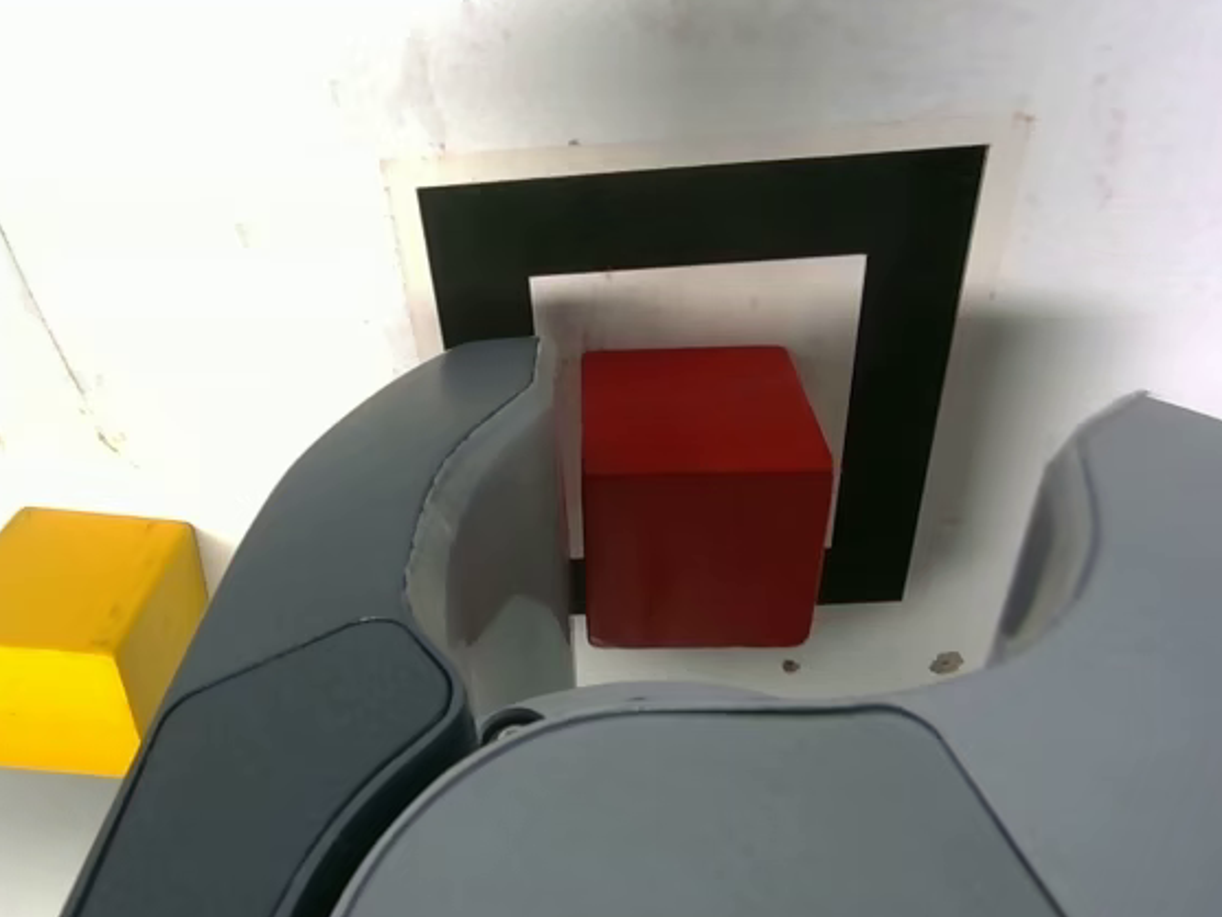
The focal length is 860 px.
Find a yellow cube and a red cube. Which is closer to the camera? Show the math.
Yellow cube: at (51, 652), depth ≈ 16.3 cm
Red cube: at (705, 466), depth ≈ 13.1 cm
Depths: 13.1 < 16.3
Closer to the camera: red cube
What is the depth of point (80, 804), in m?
0.261
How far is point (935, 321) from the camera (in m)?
0.161
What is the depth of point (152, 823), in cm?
6.2
